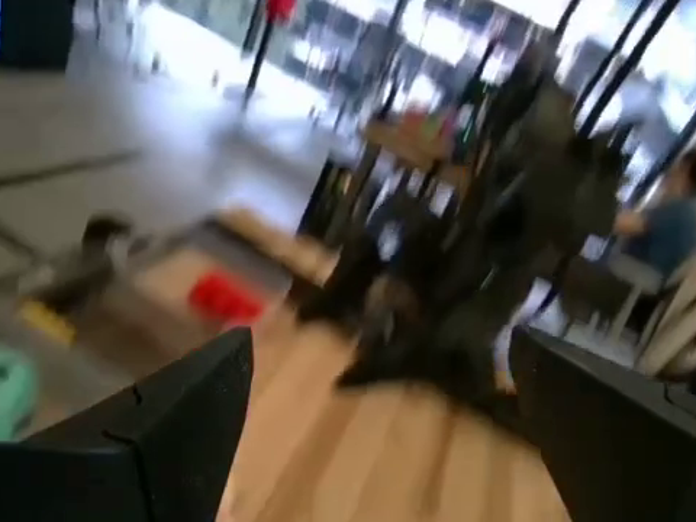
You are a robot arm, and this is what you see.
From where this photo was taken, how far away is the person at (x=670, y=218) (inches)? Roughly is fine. roughly 77 inches
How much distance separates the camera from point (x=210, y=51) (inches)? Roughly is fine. roughly 188 inches
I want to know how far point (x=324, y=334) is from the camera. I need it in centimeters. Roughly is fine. roughly 71 centimeters
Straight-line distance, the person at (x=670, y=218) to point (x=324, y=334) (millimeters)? roughly 1887 millimeters
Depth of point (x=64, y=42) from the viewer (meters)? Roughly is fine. roughly 3.17 meters
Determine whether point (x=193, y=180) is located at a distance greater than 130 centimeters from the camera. yes
